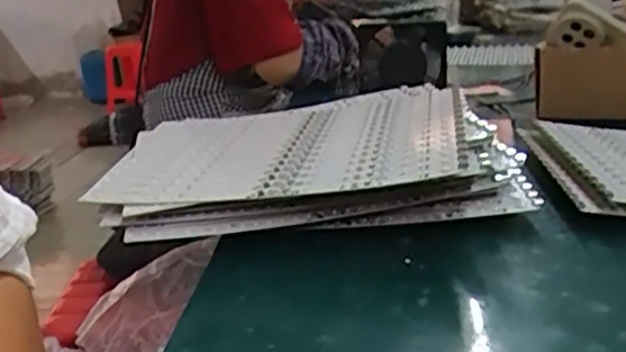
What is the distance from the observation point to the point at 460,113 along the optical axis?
0.605 meters

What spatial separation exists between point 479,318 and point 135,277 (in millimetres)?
439

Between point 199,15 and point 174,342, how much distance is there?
918mm

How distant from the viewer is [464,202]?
0.524 metres

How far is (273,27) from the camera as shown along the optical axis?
1.143 metres

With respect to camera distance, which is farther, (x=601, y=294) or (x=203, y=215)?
(x=203, y=215)

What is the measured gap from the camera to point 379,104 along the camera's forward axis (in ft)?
2.307

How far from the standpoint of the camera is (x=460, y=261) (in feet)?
1.526

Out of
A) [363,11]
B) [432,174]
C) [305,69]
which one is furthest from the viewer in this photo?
[363,11]

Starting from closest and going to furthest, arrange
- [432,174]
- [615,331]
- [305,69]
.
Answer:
[615,331], [432,174], [305,69]

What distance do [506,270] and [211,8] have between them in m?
0.882

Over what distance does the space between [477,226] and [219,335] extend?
0.219 meters

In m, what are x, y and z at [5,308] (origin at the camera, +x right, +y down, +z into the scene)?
(-0.121, 0.052, 0.271)

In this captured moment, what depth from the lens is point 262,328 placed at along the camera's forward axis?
0.393 metres

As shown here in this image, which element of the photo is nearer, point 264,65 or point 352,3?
point 264,65

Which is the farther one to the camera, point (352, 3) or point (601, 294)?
point (352, 3)

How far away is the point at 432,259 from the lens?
0.473 m

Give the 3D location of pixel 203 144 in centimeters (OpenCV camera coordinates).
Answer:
(-11.3, -3.3, 71.6)

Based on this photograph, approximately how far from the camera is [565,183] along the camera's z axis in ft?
1.856

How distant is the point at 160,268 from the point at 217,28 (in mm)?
585

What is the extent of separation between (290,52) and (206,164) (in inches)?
19.27

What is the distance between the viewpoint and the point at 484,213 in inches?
20.64

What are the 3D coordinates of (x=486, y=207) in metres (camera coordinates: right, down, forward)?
(0.131, 0.024, 0.523)
